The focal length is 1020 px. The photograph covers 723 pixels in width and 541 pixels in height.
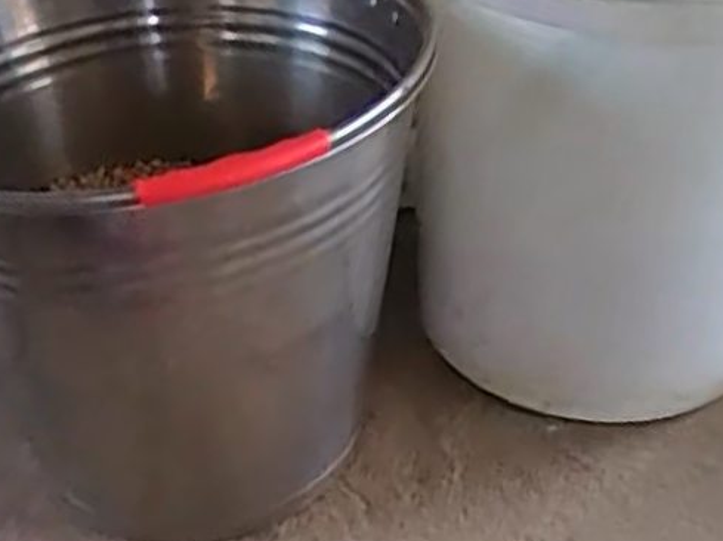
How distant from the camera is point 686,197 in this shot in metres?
0.642

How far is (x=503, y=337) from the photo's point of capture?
75.9 centimetres

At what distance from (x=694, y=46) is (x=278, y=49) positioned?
0.914ft

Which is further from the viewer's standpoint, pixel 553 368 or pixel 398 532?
pixel 553 368

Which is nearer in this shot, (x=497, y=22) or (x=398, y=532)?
(x=497, y=22)

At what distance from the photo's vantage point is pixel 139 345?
0.530m

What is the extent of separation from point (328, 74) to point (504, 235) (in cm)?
16.4

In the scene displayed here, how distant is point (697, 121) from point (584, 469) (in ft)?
0.837

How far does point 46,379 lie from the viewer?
572 mm

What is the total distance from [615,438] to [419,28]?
0.327 m

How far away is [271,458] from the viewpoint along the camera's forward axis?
2.152 ft

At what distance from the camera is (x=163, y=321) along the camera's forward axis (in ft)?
1.709

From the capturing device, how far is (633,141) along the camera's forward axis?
0.621 meters

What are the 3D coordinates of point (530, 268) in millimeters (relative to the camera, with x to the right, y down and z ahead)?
(119, -2, 720)

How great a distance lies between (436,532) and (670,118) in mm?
303

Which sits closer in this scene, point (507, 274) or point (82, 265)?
point (82, 265)

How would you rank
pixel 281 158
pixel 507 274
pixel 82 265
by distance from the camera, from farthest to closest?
pixel 507 274, pixel 82 265, pixel 281 158

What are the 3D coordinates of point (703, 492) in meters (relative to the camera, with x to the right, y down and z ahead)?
(0.232, 0.151, 0.695)

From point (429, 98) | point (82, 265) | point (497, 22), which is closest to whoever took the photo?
point (82, 265)

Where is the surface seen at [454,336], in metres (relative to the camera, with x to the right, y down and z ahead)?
(0.071, 0.050, 0.780)

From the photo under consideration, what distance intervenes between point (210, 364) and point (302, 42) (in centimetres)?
25.1

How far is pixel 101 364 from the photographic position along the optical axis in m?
0.548

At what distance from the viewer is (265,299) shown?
0.519 meters
